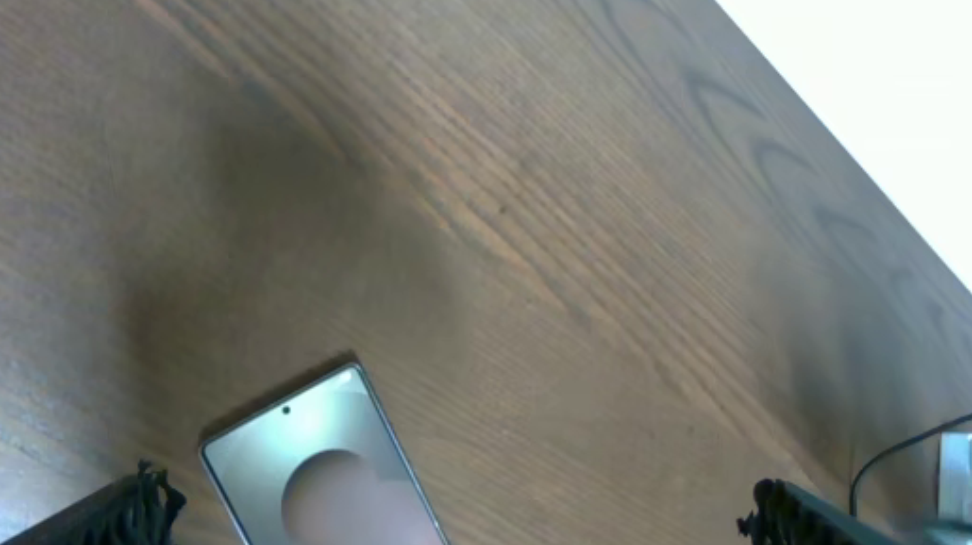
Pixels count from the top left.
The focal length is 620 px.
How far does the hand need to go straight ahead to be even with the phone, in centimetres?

14.4cm

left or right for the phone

left

